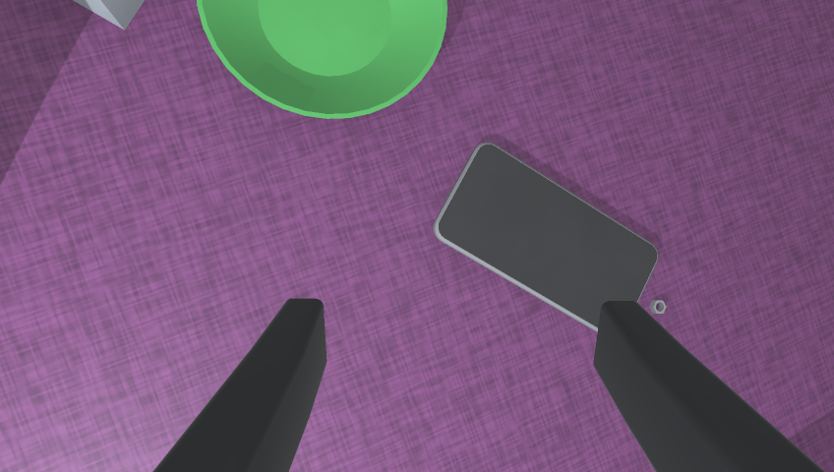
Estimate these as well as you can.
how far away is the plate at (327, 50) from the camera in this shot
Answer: 34.0 centimeters
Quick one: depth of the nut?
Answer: 38.5 centimeters
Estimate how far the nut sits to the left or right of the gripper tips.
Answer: 17.0 centimeters right
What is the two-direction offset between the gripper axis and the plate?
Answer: 7.2 centimeters left, 6.7 centimeters up
